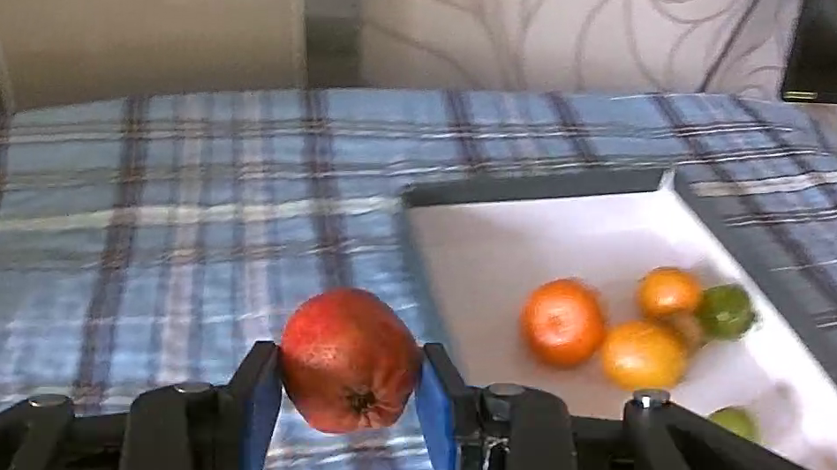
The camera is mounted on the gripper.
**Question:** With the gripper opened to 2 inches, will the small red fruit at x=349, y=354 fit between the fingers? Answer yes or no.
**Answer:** yes

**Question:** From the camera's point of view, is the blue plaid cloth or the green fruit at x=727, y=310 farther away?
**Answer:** the blue plaid cloth

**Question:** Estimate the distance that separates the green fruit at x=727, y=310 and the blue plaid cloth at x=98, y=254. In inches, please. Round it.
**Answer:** 14 inches

